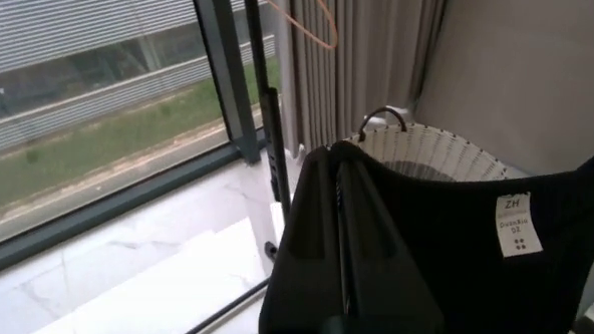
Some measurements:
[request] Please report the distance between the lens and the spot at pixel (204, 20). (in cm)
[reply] approx. 126.6 centimetres
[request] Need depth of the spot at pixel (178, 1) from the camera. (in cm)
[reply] approx. 120.1 centimetres
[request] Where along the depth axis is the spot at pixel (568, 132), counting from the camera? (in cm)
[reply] approx. 137.1 centimetres
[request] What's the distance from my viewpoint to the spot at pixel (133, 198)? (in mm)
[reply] approx. 1455 millimetres
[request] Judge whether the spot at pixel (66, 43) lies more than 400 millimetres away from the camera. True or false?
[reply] true
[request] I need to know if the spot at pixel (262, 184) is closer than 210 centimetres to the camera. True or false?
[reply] true
